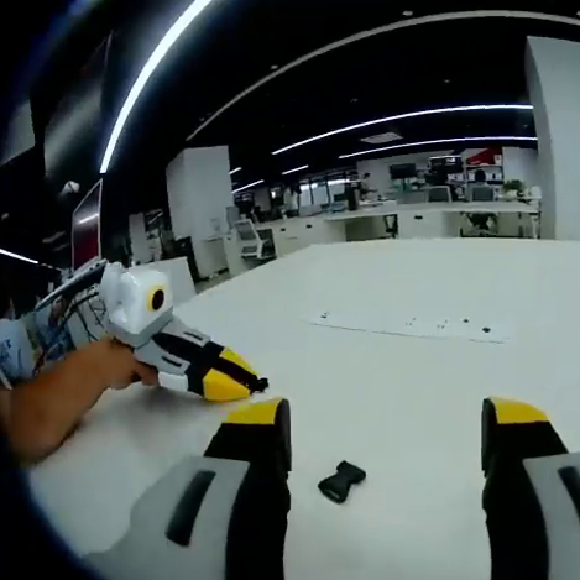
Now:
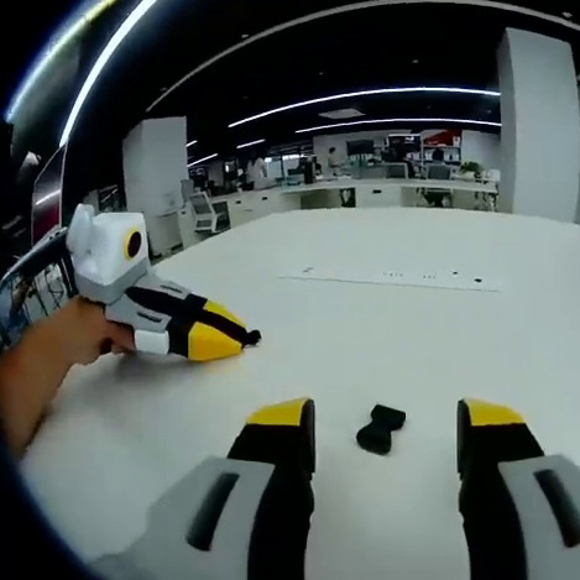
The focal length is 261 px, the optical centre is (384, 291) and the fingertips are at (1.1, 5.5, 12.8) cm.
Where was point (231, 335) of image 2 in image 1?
[242, 382]
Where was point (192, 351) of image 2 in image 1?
[207, 392]
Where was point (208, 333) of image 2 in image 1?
[221, 379]
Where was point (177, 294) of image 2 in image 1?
[197, 341]
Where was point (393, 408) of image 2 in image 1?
[357, 466]
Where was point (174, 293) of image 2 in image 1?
[195, 340]
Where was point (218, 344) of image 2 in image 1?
[229, 389]
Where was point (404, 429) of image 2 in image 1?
[365, 484]
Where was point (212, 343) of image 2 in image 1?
[224, 387]
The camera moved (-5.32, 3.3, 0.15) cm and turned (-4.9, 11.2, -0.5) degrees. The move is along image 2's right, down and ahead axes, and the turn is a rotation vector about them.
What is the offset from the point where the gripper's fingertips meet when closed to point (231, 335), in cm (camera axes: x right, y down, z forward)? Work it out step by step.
Match in image 1: (242, 382)
Lens distortion: too large to triangulate
Depth by eye ~ 20.4 cm
Right of the camera ~ -13.7 cm
Down from the camera ~ 4.0 cm
Offset = (right, down, depth) - fingertips = (-13.7, 4.0, 20.4) - (1.1, 5.5, 12.8) = (-14.8, -1.5, 7.6) cm
Between the fingers? no
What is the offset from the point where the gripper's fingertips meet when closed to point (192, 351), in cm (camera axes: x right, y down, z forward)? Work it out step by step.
Match in image 1: (207, 392)
Lens distortion: too large to triangulate
Depth by eye ~ 17.5 cm
Right of the camera ~ -16.5 cm
Down from the camera ~ 5.2 cm
Offset = (right, down, depth) - fingertips = (-16.5, 5.2, 17.5) - (1.1, 5.5, 12.8) = (-17.6, -0.3, 4.7) cm
Between the fingers? no
